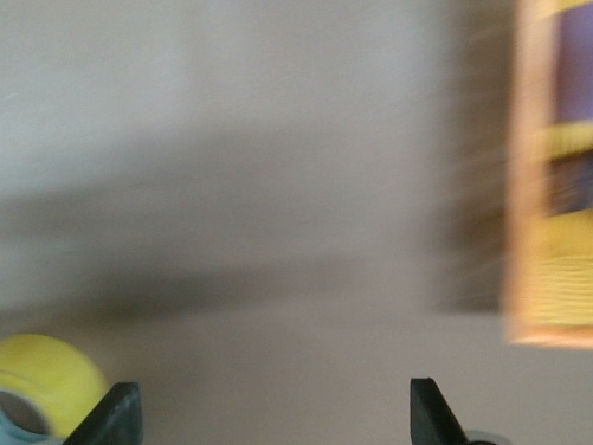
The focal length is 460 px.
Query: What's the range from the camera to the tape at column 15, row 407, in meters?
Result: 0.339 metres
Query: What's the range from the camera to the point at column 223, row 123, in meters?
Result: 0.308 metres
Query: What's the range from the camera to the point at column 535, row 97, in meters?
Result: 0.225 metres
